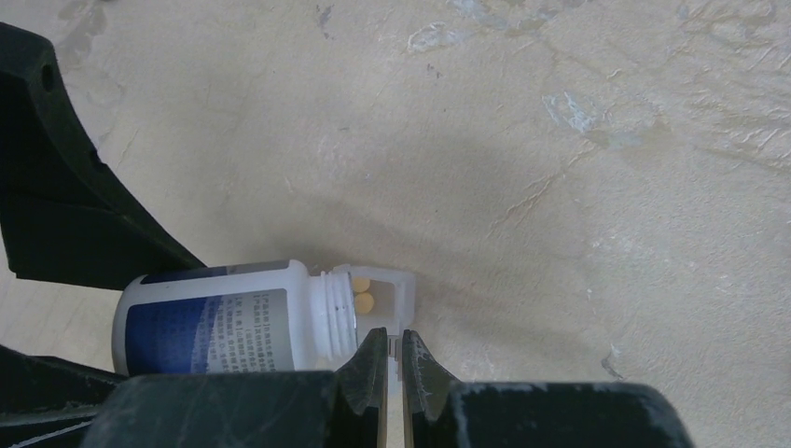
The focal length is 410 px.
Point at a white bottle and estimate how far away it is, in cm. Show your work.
Location: (245, 317)
Endpoints: (113, 323), (354, 312)
Span in pixels = sqrt((354 - 113)^2 + (323 - 312)^2) = 241 px
Physical span: about 8.4 cm
Distance = focal length * physical span / span in pixels = 410 * 8.4 / 241 = 14.3 cm
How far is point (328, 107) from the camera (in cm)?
22.1
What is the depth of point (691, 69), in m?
0.168
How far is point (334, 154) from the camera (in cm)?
22.0
